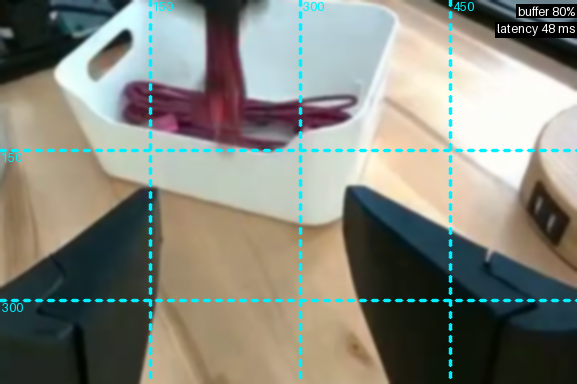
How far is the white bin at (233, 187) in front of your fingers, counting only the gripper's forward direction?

18.8 cm.

